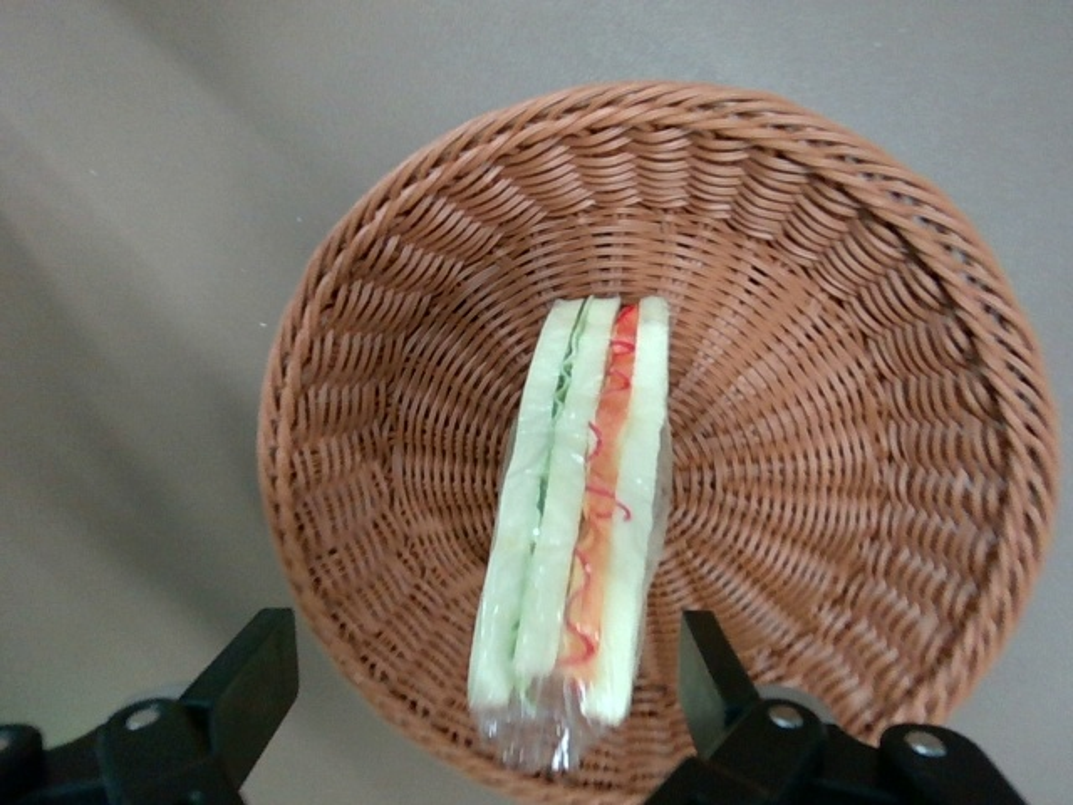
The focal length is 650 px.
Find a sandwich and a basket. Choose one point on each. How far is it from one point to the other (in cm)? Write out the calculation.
Sandwich: at (577, 520), depth ≈ 20.2 cm
Basket: at (839, 337), depth ≈ 25.9 cm
Offset across the image ≈ 12.5 cm
Depth offset = 25.9 − 20.2 = 5.7 cm
Straight-line distance = √(offset across the image² + depth offset²) = √(12.5² + 5.7²) = 13.7 cm
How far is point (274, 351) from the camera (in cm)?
25.3
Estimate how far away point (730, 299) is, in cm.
26.0
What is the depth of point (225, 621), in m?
0.352
